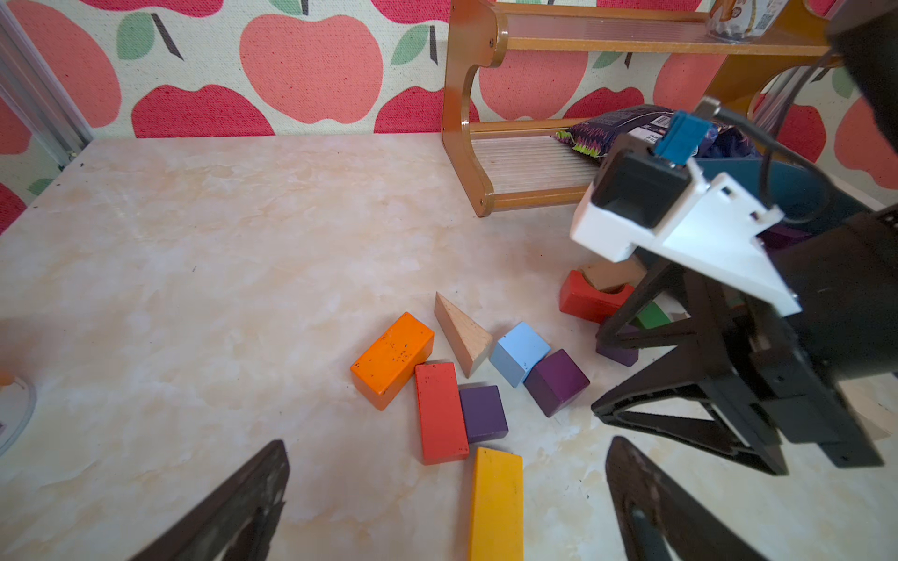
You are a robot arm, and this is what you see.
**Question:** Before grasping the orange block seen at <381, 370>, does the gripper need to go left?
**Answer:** Yep

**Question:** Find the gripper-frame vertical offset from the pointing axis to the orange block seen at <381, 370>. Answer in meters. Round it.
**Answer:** Down: 0.06 m

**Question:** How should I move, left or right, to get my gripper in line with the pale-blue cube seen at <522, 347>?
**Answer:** Right

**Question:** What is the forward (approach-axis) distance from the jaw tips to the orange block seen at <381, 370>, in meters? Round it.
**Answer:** About 0.10 m

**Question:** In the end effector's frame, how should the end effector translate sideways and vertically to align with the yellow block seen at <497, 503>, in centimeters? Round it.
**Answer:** Right: 3 cm, down: 11 cm

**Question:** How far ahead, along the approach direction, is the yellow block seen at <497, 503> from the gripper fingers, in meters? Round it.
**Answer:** About 0.04 m

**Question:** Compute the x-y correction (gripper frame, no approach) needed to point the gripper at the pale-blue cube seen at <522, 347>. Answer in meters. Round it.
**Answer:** Right: 0.06 m, down: 0.06 m

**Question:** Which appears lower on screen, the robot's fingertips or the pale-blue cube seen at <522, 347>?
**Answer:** The robot's fingertips

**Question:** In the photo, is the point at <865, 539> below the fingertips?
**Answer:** Yep

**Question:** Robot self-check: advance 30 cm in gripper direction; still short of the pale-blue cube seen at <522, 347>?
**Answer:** Nope

